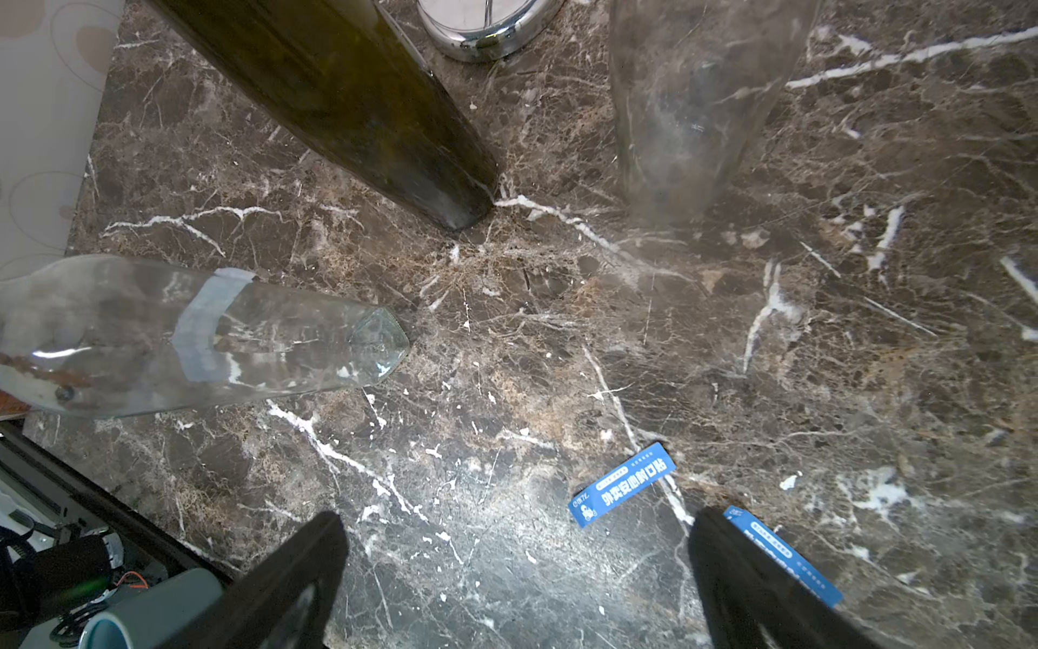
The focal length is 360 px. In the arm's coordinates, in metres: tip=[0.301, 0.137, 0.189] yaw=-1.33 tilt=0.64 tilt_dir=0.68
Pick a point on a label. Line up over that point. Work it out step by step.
Label: pixel (650, 465)
Where the gripper would land: (593, 425)
Offset right in the image ≈ 0.038 m
Offset up in the image ≈ -0.023 m
Image right, in the arm's axes = (cos(yaw), sin(yaw)) = (cos(-1.33), sin(-1.33)) = (0.238, -0.971)
Image up, in the arm's axes = (-sin(yaw), cos(yaw)) = (0.971, 0.238)
Move = offset right * image right + offset up * image up = 0.038 * (0.238, -0.971) + (-0.023) * (0.971, 0.238) = (-0.013, -0.042) m
Target = tip + move = (0.301, 0.137) + (-0.013, -0.042) = (0.288, 0.095) m
Length of the move = sqrt((-0.013)^2 + (-0.042)^2) = 0.044 m
Lined up before moving (within 0.02 m)? 0.044 >= 0.02, so no
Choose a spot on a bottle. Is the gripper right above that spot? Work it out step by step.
Bottle: pixel (322, 59)
Where the gripper would land: (593, 425)
Offset right in the image ≈ -0.089 m
Offset up in the image ≈ 0.155 m
Image right, in the arm's axes = (cos(yaw), sin(yaw)) = (cos(-1.33), sin(-1.33)) = (0.238, -0.971)
Image up, in the arm's axes = (-sin(yaw), cos(yaw)) = (0.971, 0.238)
Move = offset right * image right + offset up * image up = -0.089 * (0.238, -0.971) + 0.155 * (0.971, 0.238) = (0.129, 0.123) m
Target = tip + move = (0.301, 0.137) + (0.129, 0.123) = (0.430, 0.260) m
Length of the move = sqrt(0.129^2 + 0.123^2) = 0.178 m
Lined up (within 0.02 m)? 0.178 >= 0.02, so no
